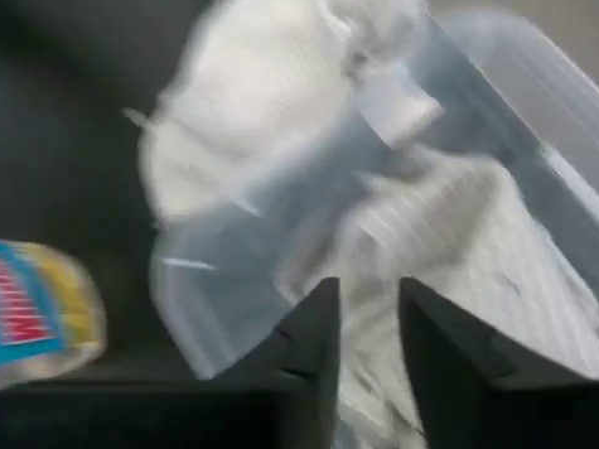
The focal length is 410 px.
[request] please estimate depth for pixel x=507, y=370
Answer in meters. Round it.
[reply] Close to 0.06 meters.
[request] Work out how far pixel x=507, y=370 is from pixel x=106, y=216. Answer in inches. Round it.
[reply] ~14 inches
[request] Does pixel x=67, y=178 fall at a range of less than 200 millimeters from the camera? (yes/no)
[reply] no
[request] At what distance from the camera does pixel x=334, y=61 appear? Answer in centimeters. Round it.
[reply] The depth is 28 centimeters.
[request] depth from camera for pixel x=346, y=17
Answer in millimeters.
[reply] It's 271 millimeters away.
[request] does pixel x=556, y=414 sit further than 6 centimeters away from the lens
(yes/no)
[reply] no
